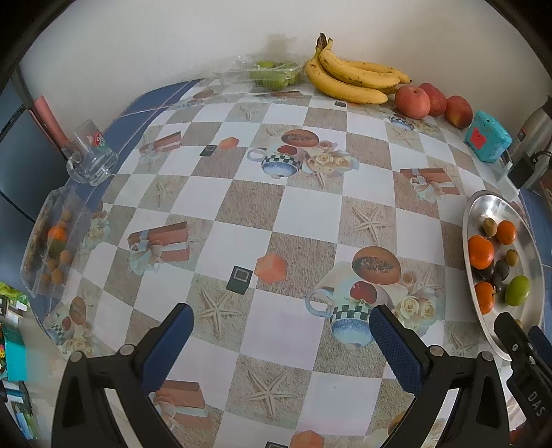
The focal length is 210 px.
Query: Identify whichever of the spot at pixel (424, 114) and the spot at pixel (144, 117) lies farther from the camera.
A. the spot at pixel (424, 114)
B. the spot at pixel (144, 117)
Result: B.
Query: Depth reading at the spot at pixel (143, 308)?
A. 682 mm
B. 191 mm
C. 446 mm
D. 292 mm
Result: B.
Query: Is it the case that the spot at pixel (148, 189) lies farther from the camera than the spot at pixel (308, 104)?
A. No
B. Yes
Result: A.
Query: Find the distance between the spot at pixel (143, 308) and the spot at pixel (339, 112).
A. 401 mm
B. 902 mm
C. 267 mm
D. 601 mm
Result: A.
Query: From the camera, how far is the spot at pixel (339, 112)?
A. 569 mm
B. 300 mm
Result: B.
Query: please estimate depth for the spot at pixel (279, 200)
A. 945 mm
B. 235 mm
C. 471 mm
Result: B.
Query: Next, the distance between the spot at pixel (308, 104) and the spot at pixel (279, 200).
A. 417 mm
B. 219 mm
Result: B.
